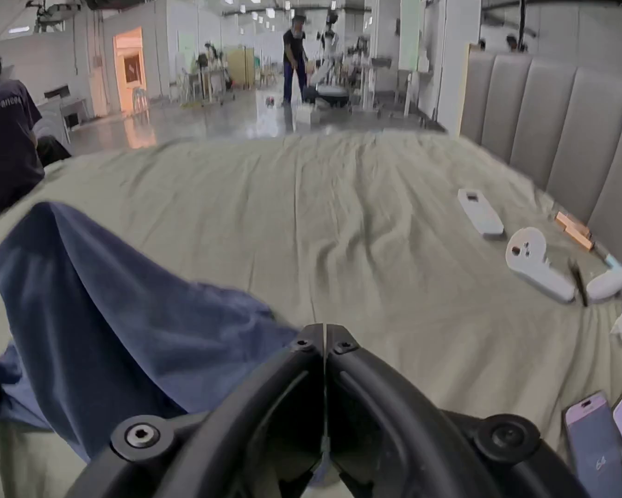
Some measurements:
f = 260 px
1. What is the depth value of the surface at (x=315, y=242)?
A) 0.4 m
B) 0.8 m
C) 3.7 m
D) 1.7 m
A
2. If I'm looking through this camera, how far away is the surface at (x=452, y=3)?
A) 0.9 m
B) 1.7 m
B
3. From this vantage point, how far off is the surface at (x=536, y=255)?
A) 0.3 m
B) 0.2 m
A
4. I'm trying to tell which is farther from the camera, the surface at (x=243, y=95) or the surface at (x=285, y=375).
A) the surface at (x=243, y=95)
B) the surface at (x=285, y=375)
A
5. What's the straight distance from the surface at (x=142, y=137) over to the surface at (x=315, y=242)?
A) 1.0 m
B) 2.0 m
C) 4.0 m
C
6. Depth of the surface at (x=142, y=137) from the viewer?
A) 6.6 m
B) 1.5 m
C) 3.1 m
C
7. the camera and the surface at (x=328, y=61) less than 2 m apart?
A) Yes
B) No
B
